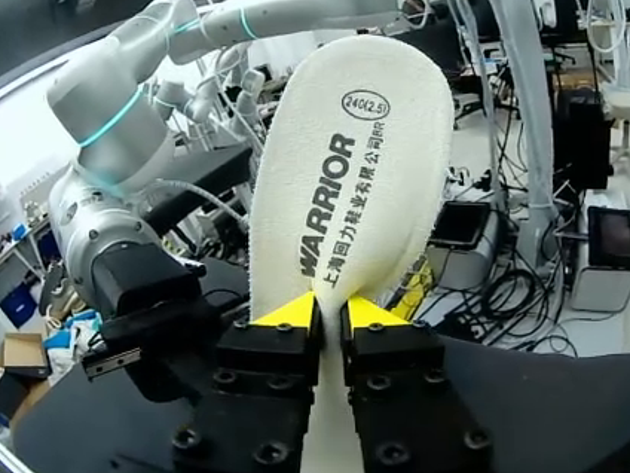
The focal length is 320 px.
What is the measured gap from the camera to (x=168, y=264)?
205 millimetres

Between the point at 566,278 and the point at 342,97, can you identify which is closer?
the point at 342,97

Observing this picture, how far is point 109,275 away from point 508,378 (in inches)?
13.53

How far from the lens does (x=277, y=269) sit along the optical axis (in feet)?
0.416

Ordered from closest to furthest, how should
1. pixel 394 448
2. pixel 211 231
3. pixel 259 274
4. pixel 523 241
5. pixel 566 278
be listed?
pixel 394 448, pixel 259 274, pixel 566 278, pixel 523 241, pixel 211 231

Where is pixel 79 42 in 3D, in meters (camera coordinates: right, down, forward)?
(-3.322, -2.413, 2.760)

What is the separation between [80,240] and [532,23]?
0.975 metres

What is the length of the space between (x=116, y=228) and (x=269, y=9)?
384 millimetres

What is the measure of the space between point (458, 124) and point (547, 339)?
247.4cm

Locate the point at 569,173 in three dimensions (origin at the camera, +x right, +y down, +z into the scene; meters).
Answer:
(1.067, -0.214, 0.981)

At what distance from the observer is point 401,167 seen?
0.110 m

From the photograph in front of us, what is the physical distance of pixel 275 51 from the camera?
5014 mm

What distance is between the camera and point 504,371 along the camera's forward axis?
24.9cm

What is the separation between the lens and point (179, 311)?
0.580 ft

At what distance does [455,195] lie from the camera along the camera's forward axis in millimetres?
1208

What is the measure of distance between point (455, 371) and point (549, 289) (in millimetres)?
913

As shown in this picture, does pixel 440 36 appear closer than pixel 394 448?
No

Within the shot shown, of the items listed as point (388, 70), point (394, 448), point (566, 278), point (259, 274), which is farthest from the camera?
point (566, 278)

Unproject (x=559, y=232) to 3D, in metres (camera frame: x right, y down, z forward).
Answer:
(0.831, 0.027, 0.843)

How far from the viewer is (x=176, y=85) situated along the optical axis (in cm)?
114.2

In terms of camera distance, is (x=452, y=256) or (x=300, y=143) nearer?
(x=300, y=143)

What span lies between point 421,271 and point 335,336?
1363mm

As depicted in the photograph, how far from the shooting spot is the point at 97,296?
19.9 centimetres
